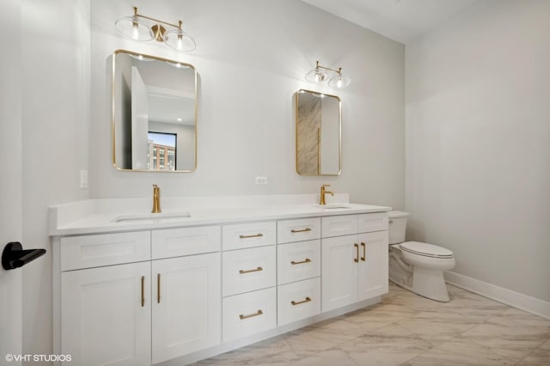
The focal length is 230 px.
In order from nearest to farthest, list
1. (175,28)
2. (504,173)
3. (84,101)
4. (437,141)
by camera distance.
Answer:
(84,101)
(175,28)
(504,173)
(437,141)

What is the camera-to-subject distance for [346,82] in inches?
96.0

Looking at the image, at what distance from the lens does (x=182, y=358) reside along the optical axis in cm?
140

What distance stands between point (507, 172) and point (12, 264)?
318cm

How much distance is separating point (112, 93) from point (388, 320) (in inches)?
107

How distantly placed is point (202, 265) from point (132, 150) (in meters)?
0.99

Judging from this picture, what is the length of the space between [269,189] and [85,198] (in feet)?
4.41

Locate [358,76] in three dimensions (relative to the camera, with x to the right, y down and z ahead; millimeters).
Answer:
(964, -1231, 2680)

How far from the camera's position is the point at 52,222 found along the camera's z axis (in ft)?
3.52

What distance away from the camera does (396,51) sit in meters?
2.97

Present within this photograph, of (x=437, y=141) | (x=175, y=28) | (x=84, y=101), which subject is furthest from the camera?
(x=437, y=141)

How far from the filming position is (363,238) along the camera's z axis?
1983mm

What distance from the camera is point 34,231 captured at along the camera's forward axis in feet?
3.23

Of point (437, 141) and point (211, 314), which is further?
point (437, 141)

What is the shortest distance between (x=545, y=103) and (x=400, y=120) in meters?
1.26

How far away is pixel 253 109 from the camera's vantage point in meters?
2.10

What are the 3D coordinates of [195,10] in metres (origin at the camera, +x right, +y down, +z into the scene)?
(-0.63, -1.38, 1.86)

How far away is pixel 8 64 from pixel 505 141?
319cm

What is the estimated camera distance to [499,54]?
220 cm

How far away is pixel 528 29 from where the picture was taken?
2016 millimetres

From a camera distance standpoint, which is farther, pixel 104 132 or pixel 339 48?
pixel 339 48

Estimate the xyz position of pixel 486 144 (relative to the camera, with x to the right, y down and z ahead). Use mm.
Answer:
(2080, -375, 2287)
